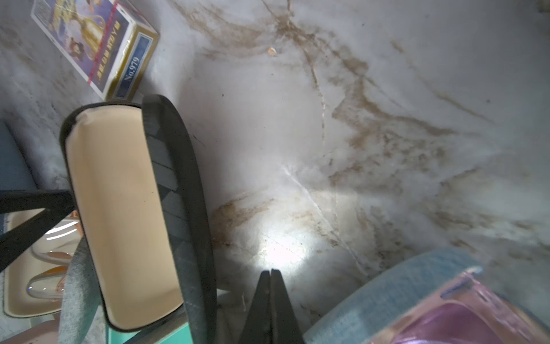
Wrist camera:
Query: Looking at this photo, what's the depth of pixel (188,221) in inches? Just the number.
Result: 4.1
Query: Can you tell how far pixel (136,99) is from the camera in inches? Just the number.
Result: 6.2
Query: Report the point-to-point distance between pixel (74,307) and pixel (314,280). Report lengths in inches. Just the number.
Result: 7.8
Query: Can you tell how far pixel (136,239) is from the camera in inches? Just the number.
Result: 5.5
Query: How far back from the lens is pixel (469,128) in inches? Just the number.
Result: 3.8
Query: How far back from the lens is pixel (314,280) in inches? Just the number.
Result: 5.6
